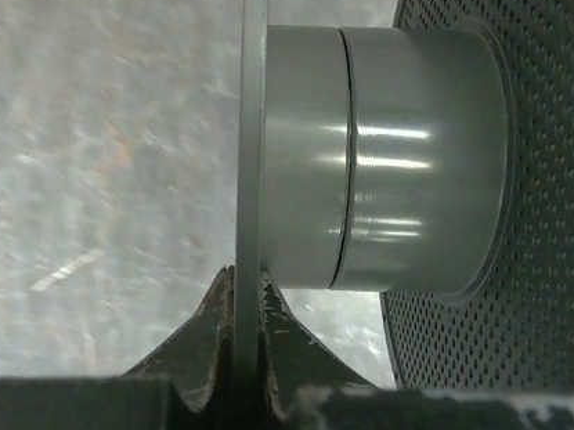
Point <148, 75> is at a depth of 36.4 cm.
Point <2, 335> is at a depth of 42.3 cm.
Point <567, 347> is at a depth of 12.0 cm.
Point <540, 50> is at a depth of 13.3 cm.
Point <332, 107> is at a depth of 14.6 cm.
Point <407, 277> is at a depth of 16.1 cm.
